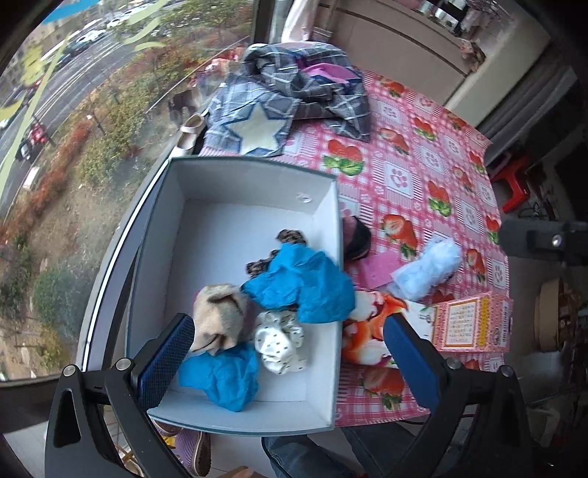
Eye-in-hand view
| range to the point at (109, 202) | 716 millimetres |
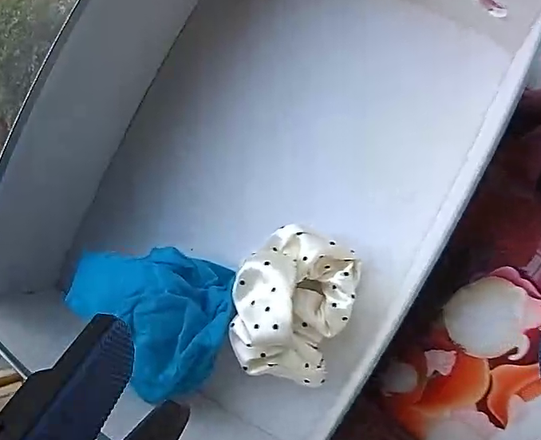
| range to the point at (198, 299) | 247 millimetres |
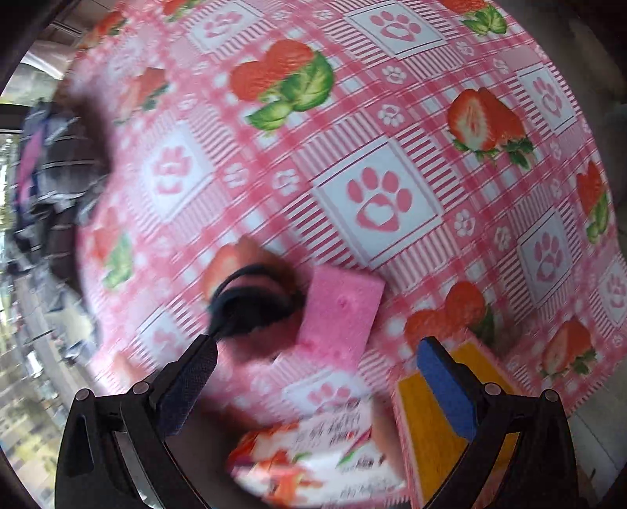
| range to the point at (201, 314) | 169 millimetres |
